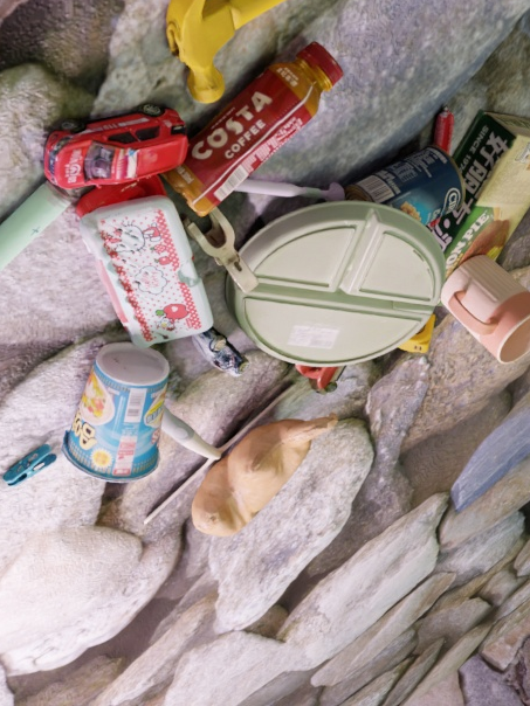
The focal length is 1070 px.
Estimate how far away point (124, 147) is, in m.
0.825
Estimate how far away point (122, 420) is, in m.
0.991
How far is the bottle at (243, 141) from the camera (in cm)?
91.8
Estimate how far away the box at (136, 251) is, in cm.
95.1
